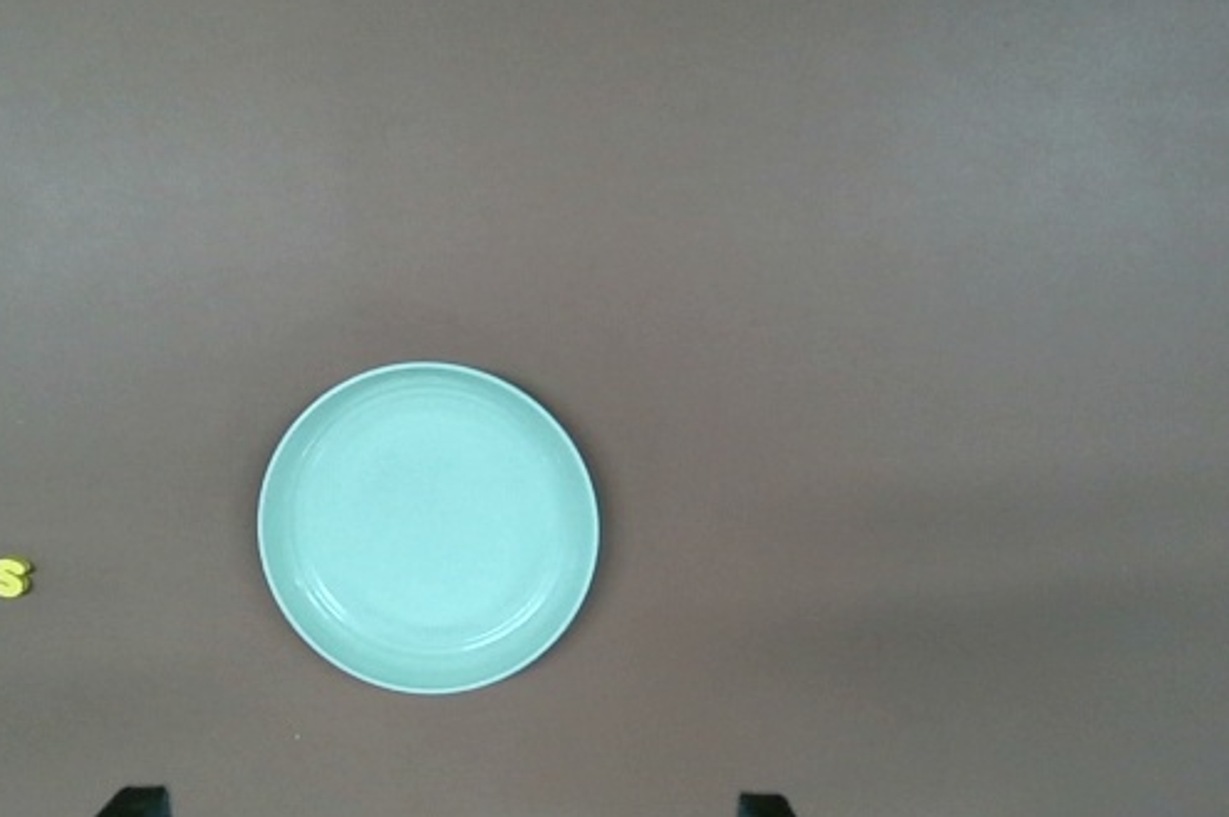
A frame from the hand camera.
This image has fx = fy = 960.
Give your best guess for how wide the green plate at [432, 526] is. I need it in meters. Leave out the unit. 0.200
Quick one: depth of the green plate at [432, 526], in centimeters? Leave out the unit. 57.8
